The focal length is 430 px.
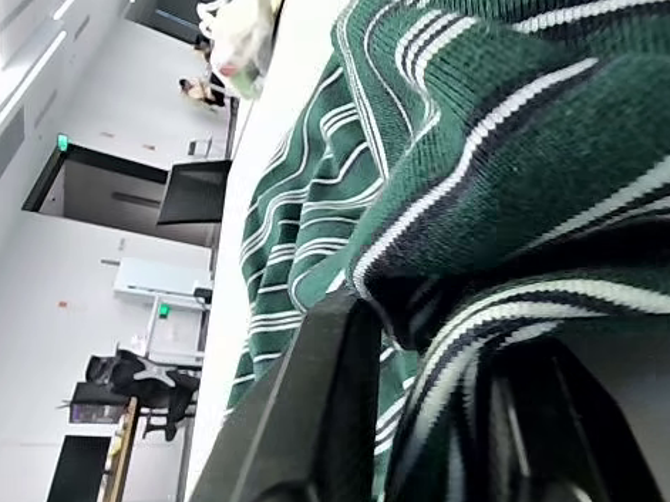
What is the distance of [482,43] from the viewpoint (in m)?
0.060

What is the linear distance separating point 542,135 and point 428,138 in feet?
0.062

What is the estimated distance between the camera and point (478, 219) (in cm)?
6.0

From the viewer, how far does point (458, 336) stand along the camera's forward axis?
5.9cm

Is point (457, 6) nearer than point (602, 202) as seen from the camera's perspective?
No

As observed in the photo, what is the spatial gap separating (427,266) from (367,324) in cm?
1.5

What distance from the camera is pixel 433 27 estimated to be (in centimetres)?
7.1

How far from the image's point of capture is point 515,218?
5.8cm

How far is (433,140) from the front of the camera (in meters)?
0.065

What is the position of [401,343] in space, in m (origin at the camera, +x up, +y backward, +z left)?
(-0.017, -0.075, -0.012)

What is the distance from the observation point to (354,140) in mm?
155

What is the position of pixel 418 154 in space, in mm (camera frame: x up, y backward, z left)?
(15, -68, -13)

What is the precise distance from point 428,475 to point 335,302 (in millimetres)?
32

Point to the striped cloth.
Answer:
[610,90]

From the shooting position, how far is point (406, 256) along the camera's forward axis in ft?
0.229

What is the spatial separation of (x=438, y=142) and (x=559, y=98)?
1.8 cm
